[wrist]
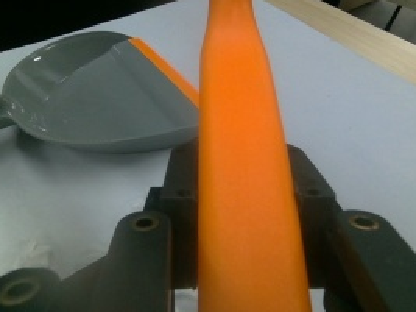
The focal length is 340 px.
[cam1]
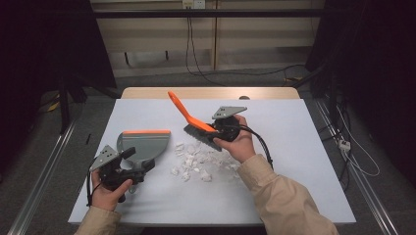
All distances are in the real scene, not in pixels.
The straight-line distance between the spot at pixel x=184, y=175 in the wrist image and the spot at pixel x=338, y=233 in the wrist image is 40 millimeters.
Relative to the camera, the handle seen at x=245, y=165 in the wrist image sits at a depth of 75 millimeters.
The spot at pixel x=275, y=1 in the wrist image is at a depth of 483 millimeters.
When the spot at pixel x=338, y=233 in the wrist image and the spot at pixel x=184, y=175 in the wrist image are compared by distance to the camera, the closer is the spot at pixel x=338, y=233 in the wrist image.
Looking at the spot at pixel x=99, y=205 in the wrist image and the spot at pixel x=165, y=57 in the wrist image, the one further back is the spot at pixel x=165, y=57 in the wrist image.
